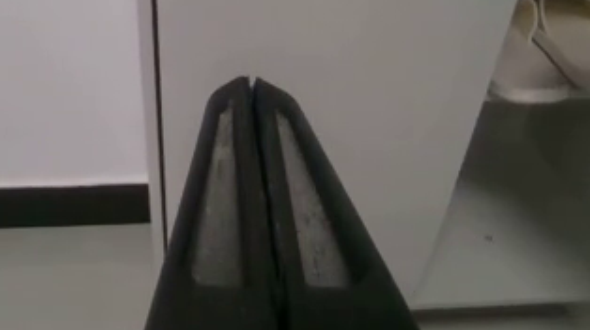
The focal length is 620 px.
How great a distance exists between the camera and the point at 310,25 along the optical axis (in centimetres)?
37.5

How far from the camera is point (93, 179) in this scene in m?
0.73

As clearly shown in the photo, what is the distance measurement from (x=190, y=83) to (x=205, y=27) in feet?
0.13

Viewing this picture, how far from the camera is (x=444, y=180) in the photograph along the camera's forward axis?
1.620 feet

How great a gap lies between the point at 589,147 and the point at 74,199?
581mm

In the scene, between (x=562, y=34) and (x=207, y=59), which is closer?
(x=207, y=59)

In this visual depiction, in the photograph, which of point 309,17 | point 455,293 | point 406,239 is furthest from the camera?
point 455,293

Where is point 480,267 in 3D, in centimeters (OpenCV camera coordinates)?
(17.7, 9.9, 64.9)

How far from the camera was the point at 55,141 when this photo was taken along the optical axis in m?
0.69

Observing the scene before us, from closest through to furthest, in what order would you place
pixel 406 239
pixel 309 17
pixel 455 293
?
1. pixel 309 17
2. pixel 406 239
3. pixel 455 293

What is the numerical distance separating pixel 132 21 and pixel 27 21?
0.11 meters

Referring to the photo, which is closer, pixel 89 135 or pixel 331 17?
pixel 331 17

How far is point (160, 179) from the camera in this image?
420 mm

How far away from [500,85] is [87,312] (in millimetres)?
491

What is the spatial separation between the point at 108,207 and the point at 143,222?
5.0 centimetres

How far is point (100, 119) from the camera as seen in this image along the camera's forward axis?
0.68 metres

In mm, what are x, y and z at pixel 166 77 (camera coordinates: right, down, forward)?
(-80, -54, 372)

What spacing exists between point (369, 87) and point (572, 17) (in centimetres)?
27.9

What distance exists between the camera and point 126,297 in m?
0.71

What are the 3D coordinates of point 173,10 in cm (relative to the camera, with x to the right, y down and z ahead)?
(-7.0, -8.9, 34.5)

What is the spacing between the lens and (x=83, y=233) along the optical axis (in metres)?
0.76

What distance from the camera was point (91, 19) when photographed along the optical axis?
604mm

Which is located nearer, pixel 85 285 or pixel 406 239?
pixel 406 239
